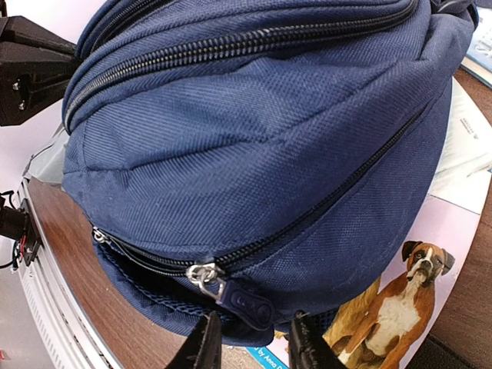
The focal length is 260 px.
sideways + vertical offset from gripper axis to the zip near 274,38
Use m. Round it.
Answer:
Right: 0.01 m / up: 0.10 m
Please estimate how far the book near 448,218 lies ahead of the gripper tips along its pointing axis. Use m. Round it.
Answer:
0.06 m
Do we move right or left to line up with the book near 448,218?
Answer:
Right
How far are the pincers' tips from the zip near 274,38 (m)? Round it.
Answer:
0.10 m
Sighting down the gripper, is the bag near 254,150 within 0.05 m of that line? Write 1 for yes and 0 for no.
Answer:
0
